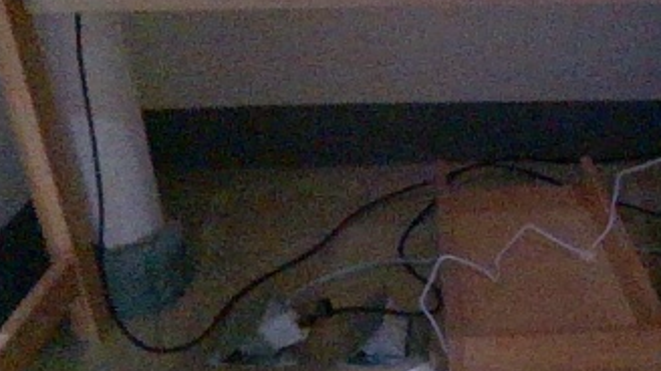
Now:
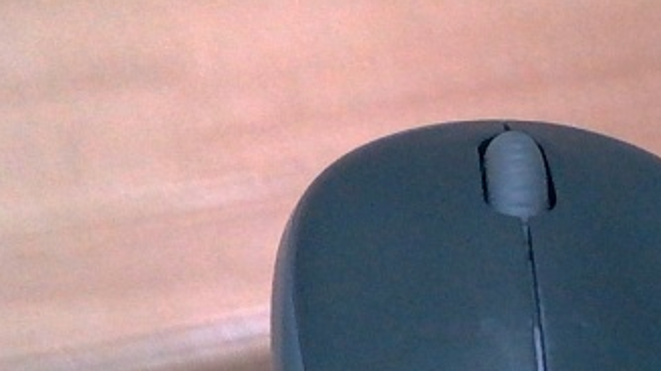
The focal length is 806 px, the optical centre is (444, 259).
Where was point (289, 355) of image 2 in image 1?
moved
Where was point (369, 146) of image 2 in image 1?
out of view
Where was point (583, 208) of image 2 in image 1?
out of view
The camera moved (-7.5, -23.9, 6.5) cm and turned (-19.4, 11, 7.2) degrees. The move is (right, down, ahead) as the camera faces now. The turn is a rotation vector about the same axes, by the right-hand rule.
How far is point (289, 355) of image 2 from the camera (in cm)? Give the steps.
Match in image 1: it moved, so can't triangulate
Depth ≈ 8.3 cm
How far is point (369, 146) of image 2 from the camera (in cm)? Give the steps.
Match in image 1: out of view, so can't triangulate
Depth ≈ 9.9 cm
